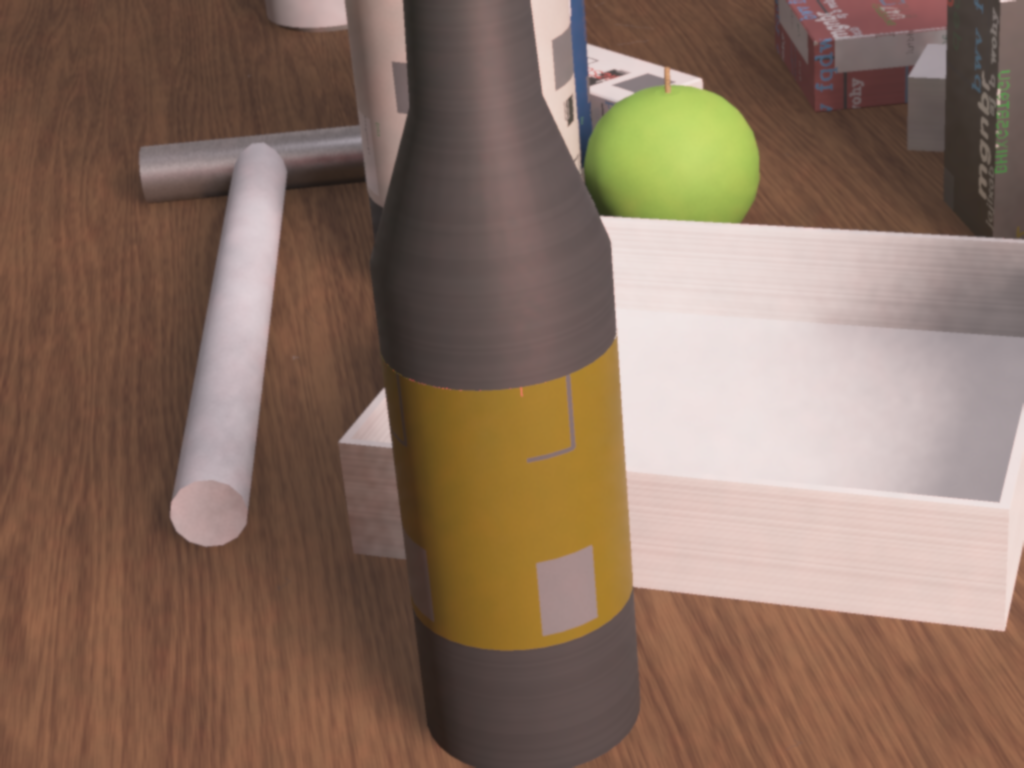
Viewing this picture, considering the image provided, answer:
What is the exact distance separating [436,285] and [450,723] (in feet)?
0.428

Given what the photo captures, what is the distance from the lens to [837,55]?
0.943 metres

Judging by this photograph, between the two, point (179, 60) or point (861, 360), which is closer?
point (861, 360)

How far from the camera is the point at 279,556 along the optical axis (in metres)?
0.626

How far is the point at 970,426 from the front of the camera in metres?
0.658

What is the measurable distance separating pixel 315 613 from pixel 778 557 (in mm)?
141

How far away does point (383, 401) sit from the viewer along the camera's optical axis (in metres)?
0.629

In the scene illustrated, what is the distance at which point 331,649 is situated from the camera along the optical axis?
1.890 ft

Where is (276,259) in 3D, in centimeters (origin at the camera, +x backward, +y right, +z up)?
(-81.1, -9.8, 5.2)

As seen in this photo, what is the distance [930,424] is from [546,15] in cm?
21.7

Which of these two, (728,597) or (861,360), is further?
(861,360)

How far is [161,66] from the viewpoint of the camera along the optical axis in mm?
1115

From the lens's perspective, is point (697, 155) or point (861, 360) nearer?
point (861, 360)

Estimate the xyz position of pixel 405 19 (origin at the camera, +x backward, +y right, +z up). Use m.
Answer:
(-0.450, -0.025, 0.084)

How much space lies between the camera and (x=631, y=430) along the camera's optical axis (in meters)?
0.675

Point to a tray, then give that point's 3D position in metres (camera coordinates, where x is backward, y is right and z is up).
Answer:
(804, 405), at (-0.681, 0.102, -0.008)

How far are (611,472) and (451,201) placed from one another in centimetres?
8.5

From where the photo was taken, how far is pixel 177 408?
2.381ft
